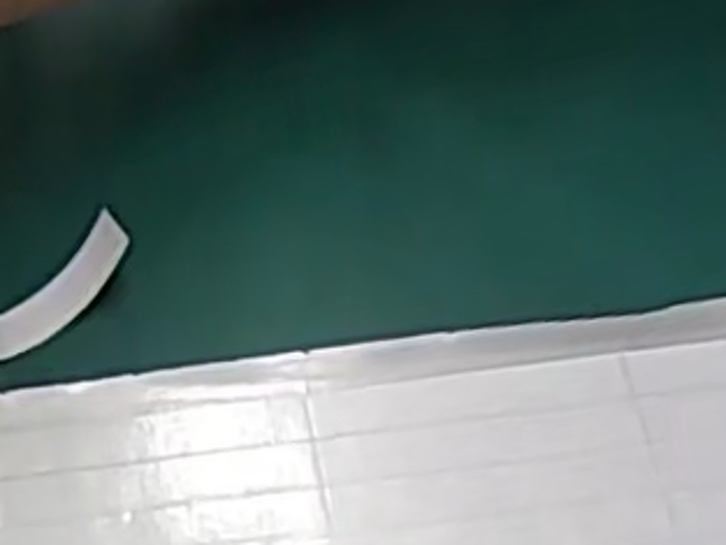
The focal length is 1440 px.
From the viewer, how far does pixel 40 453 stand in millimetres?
212

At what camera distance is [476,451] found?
21.8 cm

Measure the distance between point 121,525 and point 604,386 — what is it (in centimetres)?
7.7

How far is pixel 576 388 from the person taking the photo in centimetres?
22.6

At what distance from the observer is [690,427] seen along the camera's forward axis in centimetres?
22.3

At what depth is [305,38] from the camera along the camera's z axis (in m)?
0.266

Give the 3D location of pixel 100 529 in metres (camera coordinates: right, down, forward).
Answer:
(-0.038, 0.038, 0.205)

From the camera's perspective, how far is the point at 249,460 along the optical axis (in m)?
0.212

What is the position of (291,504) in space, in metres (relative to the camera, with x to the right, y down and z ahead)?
(-0.011, 0.034, 0.209)

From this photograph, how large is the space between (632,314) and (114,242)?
81 millimetres

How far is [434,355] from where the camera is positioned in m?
0.226

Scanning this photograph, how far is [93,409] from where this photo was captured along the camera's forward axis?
217mm

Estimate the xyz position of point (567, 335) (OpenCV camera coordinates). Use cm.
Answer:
(3.1, 1.0, 22.9)

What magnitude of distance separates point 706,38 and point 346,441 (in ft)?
0.361

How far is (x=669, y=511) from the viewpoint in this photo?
0.705 ft
